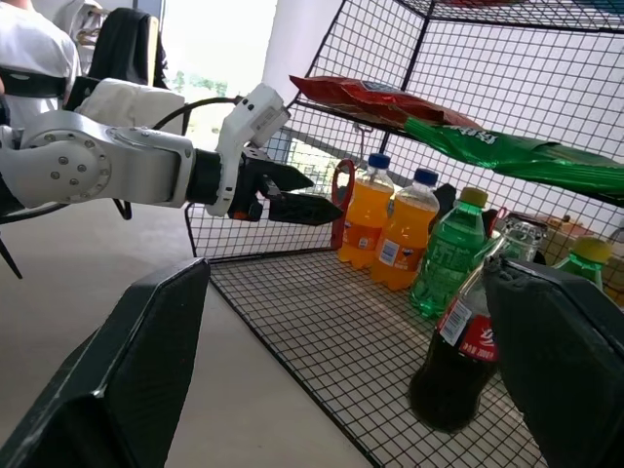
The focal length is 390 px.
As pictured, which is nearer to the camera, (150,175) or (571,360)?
(571,360)

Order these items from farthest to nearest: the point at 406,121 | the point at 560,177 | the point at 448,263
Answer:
1. the point at 448,263
2. the point at 406,121
3. the point at 560,177

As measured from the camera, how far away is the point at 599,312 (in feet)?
0.215

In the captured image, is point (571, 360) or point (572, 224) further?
point (572, 224)

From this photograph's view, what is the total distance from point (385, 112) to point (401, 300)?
251 millimetres

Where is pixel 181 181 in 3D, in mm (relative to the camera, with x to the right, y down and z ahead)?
(-101, -42, 311)

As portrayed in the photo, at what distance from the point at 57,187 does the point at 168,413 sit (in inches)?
9.94

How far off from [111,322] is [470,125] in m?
0.303

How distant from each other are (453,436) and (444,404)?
4.1 centimetres

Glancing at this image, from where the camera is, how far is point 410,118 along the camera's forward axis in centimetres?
28.7

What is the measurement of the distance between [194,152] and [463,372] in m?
0.267

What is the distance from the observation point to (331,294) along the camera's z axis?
0.456 metres

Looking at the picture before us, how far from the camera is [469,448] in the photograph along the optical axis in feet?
0.976

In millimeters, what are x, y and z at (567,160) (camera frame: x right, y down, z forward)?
(162, -45, 237)

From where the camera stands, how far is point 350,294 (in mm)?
466

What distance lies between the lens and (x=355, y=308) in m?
0.440

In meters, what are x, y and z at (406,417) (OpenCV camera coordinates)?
(0.080, 0.149, 0.311)

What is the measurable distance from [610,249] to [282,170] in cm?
28.9

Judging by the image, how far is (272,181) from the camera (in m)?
0.352

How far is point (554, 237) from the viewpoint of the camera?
454 millimetres

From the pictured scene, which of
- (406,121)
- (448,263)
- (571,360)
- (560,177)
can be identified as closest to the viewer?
(571,360)

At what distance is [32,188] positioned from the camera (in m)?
0.261

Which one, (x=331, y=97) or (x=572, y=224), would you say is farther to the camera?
(x=572, y=224)
